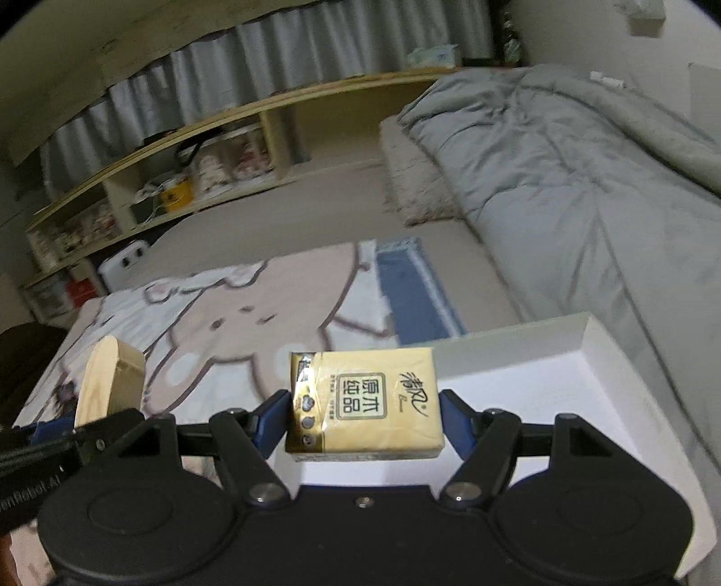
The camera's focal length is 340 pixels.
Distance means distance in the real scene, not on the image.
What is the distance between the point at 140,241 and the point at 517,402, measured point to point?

51.7 inches.

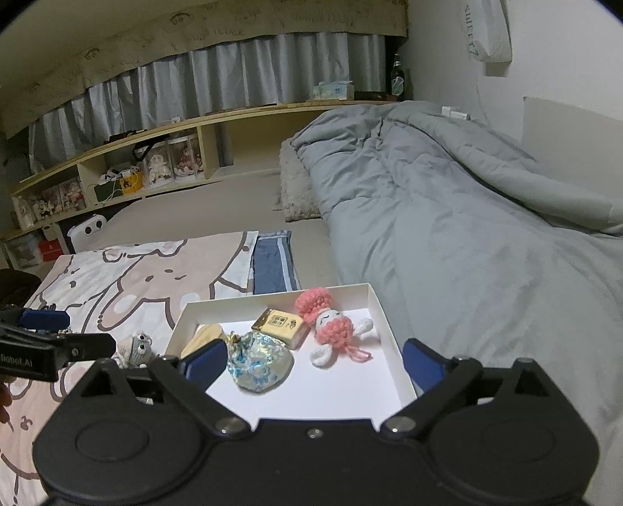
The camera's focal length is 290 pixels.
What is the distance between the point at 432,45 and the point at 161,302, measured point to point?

55.9 inches.

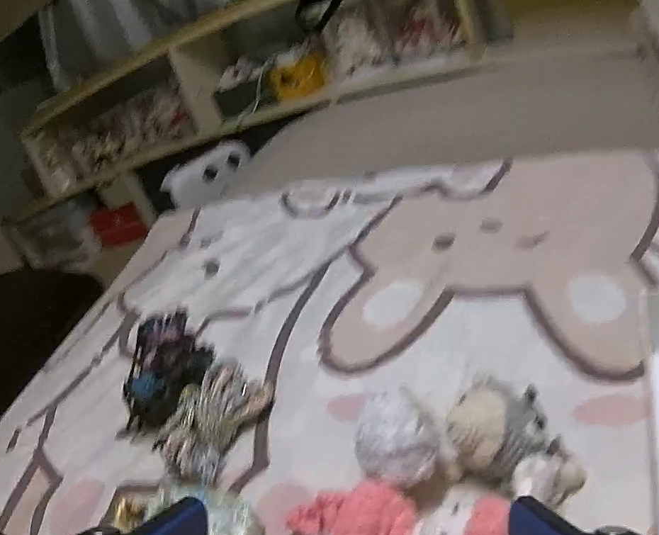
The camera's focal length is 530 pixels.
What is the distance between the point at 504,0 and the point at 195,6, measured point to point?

35.2 inches.

